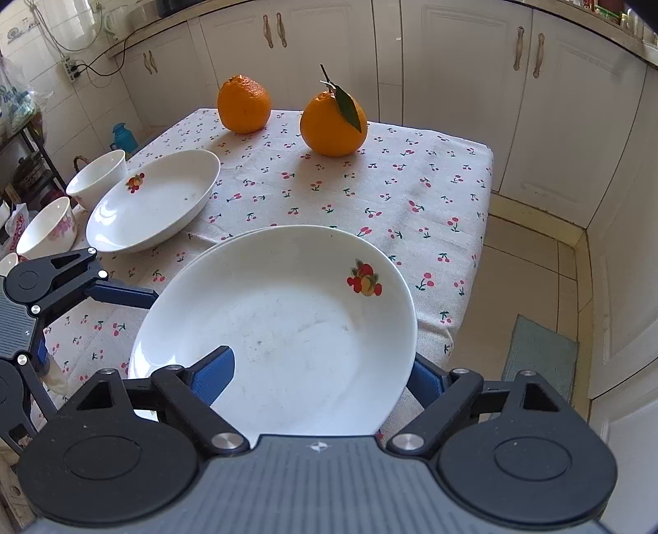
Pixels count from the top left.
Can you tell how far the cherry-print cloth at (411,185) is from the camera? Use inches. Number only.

12

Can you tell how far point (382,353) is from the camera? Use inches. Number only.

6

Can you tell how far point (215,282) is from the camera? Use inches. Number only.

8

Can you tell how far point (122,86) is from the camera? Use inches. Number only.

52

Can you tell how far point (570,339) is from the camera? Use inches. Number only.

27

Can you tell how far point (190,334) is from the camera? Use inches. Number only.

7

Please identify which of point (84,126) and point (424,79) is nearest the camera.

point (424,79)

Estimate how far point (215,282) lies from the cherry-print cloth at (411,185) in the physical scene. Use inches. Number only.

9

